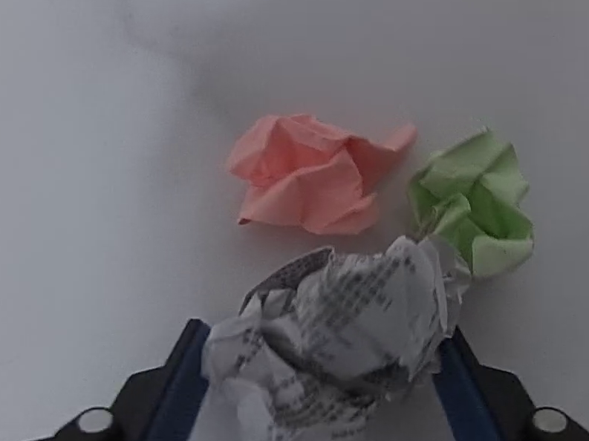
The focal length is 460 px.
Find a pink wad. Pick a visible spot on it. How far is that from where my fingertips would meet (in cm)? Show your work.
Where the fingertips would meet: at (318, 345), depth ≈ 13.1 cm
Pink wad: at (307, 179), depth ≈ 11.7 cm
Forward = object depth - fingertip depth = 11.7 - 13.1 = -1.4 cm
Right of the fingertips ≈ -0.3 cm
Down from the fingertips ≈ -4.7 cm
Total distance = sqrt(forward^2 + right^2 + down^2) = sqrt((-1.4)^2 + (-0.3)^2 + (-4.7)^2) = 4.9 cm
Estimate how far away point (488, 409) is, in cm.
8.1
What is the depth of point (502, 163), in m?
0.116
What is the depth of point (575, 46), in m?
0.168
